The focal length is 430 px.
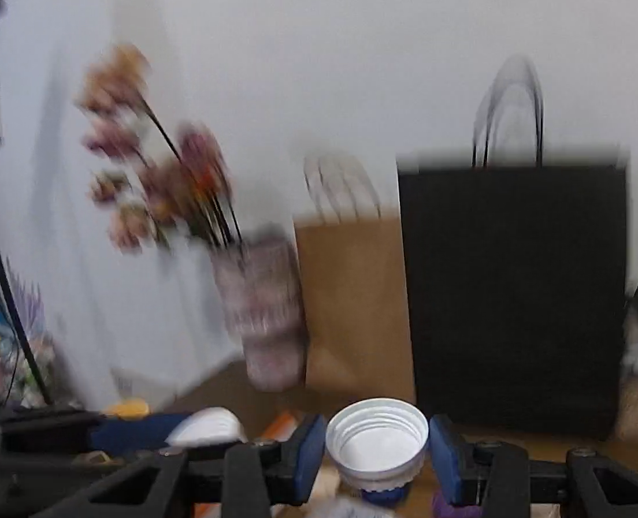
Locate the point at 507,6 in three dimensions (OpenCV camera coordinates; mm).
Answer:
(213, -322, 426)

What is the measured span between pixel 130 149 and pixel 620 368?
0.76 meters

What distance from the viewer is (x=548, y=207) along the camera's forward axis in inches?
14.86

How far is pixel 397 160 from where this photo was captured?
1.876ft

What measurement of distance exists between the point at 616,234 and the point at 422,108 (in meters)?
0.30

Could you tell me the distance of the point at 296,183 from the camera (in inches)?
26.80

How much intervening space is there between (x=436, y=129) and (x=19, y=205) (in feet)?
5.82

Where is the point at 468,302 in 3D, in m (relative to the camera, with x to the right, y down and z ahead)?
(0.165, 0.047, 0.454)

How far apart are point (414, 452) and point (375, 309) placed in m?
0.45

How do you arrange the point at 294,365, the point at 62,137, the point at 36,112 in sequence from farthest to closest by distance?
the point at 36,112, the point at 62,137, the point at 294,365

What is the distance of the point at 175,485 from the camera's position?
7.3 cm

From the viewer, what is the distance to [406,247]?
0.49 m

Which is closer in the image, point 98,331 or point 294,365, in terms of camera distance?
point 294,365

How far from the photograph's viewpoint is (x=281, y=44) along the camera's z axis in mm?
623

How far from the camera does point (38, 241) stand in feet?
4.81

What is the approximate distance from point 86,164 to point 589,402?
1.25m

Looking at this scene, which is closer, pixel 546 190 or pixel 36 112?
pixel 546 190

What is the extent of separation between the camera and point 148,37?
79.7 cm

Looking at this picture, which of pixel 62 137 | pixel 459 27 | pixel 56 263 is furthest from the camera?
pixel 56 263

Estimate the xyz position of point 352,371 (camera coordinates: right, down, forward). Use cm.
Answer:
(4.8, 16.6, 61.9)

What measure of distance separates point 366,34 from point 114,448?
1.861ft

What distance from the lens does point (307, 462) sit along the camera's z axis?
9.8 cm

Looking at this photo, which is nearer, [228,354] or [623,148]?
[623,148]
